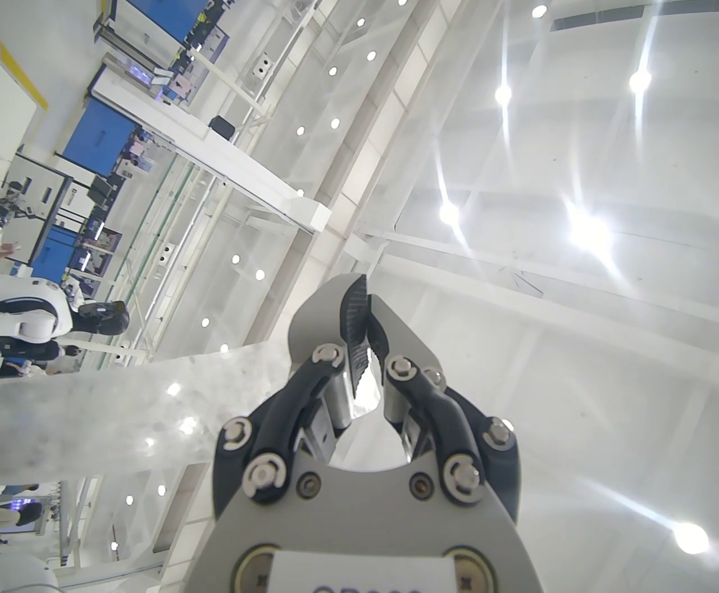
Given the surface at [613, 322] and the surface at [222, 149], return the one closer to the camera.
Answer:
The surface at [613, 322].
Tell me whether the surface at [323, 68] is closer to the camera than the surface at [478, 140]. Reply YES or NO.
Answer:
NO.
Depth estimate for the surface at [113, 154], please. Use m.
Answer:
5.30 metres.
